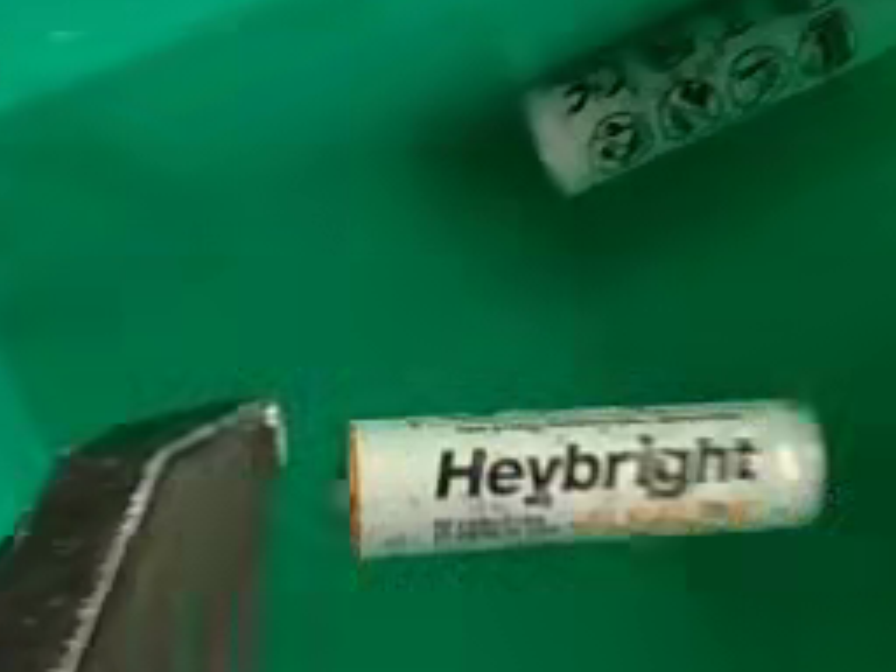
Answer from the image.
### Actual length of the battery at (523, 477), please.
Approximately 48 millimetres.

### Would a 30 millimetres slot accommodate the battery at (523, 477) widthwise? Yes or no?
Yes.

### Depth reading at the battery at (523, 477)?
Approximately 140 millimetres.

